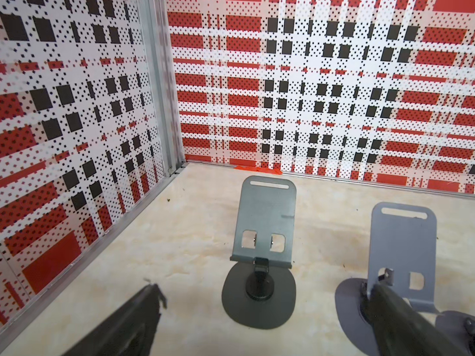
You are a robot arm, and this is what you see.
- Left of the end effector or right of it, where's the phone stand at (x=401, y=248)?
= right
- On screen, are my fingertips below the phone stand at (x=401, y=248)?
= yes
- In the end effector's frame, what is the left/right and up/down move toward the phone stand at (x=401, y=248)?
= right 4.9 inches, then down 2.3 inches
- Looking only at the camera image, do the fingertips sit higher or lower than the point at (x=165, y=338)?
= higher
